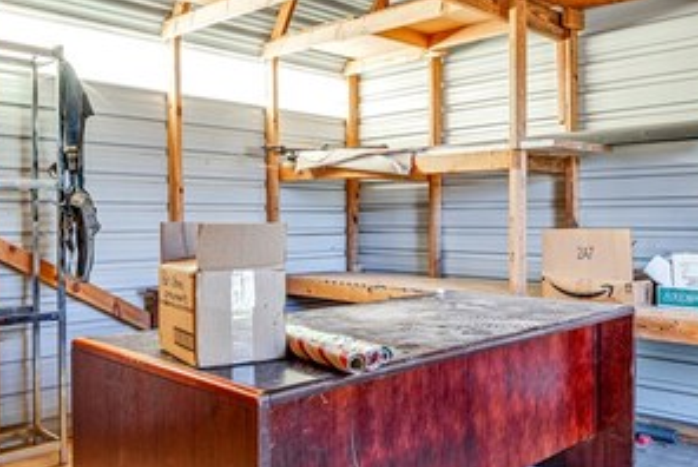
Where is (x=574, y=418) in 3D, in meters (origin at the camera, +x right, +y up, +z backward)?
(0.82, -0.68, -2.62)

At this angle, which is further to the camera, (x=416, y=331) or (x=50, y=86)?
(x=50, y=86)

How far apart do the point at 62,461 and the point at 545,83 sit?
10.8 feet

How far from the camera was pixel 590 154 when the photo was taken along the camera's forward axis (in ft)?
12.8

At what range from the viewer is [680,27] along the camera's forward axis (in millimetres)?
3656

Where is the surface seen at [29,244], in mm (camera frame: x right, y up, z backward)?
(-1663, -57, -3713)

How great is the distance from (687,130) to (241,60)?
273cm

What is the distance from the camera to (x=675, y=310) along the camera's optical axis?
3.15 metres

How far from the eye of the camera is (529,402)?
2347mm

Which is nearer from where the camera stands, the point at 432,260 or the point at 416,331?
the point at 416,331

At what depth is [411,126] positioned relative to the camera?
4933mm

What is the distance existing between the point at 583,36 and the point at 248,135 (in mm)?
2115

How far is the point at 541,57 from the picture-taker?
4217 mm

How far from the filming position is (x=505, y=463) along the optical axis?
2.25m

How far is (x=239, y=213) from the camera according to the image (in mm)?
4560

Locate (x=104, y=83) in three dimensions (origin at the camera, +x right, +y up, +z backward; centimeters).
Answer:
(-136, 83, -397)

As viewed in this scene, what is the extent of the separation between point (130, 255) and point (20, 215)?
636 mm

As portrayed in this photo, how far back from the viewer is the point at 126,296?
4046 millimetres

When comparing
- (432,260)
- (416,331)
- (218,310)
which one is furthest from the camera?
(432,260)

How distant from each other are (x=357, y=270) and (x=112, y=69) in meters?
2.19

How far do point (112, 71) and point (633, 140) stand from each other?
109 inches

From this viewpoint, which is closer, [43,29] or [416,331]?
[416,331]

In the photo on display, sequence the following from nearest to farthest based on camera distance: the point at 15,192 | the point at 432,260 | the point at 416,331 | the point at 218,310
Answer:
the point at 218,310, the point at 416,331, the point at 15,192, the point at 432,260
